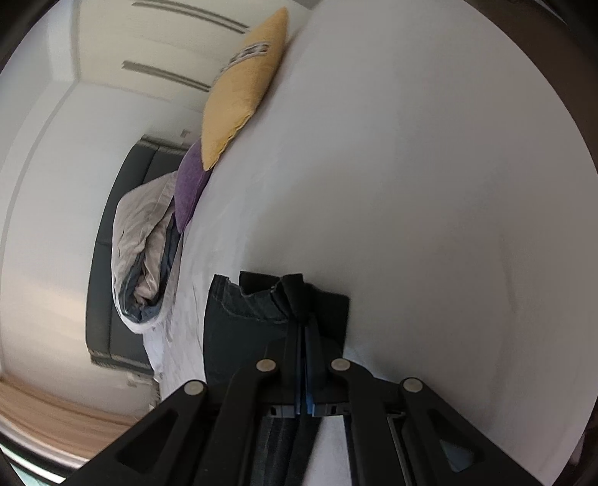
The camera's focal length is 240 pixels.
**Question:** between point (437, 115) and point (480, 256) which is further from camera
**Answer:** point (437, 115)

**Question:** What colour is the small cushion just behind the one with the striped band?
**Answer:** Purple

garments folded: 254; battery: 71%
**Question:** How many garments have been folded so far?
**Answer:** 254 garments

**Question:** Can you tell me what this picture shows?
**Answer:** A tilted wide-angle view of a bed with a white sheet, dark folded clothing near a black gripper, two cushions and a bundled blanket by the headboard.

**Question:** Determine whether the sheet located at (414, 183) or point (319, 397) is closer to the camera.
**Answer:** point (319, 397)

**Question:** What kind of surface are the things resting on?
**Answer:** They are resting on a bed.

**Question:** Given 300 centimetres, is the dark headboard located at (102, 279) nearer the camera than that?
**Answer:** yep

